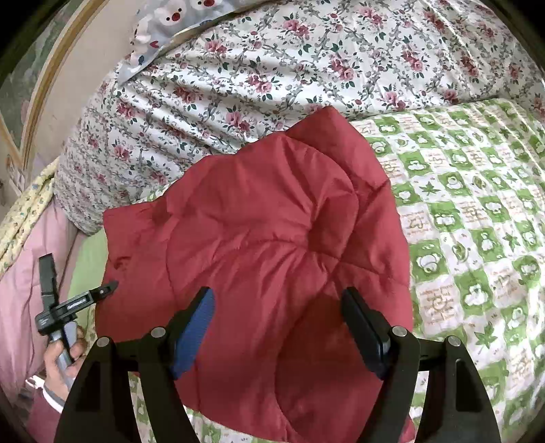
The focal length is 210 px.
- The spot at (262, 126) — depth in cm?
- 36.8 centimeters
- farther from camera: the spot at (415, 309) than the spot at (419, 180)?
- no
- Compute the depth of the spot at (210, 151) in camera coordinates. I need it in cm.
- 40.9 centimeters
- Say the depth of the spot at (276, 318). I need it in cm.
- 12.7 centimeters
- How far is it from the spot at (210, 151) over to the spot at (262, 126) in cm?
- 12.2 centimeters
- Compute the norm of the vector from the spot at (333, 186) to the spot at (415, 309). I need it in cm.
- 13.6 centimeters
